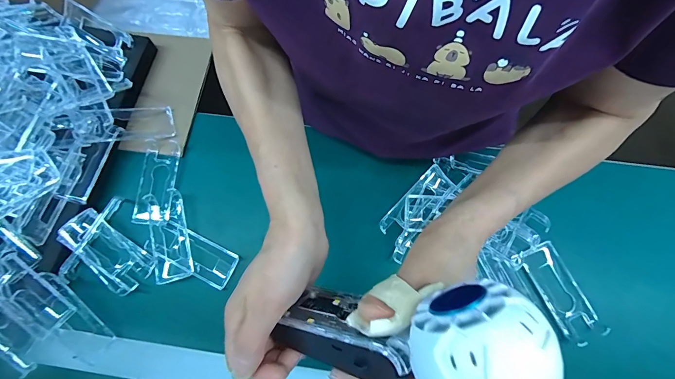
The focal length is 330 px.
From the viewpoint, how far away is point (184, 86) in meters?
0.477

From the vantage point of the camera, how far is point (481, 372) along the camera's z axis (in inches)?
4.94

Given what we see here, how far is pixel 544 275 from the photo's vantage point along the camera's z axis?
39.7 cm

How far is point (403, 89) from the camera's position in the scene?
9.49 inches

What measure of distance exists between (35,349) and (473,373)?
463 mm

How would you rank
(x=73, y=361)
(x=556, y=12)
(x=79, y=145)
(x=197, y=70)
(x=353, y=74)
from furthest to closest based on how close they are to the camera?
(x=197, y=70) → (x=79, y=145) → (x=73, y=361) → (x=353, y=74) → (x=556, y=12)

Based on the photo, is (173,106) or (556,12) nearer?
(556,12)

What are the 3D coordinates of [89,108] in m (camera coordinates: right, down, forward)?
(-0.322, -0.106, 0.429)

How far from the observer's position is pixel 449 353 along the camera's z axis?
133 millimetres

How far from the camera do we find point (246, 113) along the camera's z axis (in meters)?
0.269

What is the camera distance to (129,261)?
1.314 feet

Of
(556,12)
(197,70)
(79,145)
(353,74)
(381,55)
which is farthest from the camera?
(197,70)

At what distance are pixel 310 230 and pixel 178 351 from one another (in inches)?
10.49

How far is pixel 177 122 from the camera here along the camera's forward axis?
457 millimetres

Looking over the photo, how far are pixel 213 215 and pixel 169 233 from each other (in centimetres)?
5.5

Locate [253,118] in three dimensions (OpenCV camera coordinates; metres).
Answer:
(-0.068, -0.057, 0.266)

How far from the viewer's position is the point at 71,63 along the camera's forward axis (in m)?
0.431

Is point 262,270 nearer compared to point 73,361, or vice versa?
point 262,270

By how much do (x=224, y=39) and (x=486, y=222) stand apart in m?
0.247

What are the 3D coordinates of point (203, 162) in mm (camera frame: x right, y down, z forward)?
(-185, -38, 457)

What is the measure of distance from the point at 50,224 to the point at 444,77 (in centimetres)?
49.2

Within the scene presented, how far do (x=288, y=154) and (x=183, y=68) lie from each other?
0.334 m

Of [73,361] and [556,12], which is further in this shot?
[73,361]
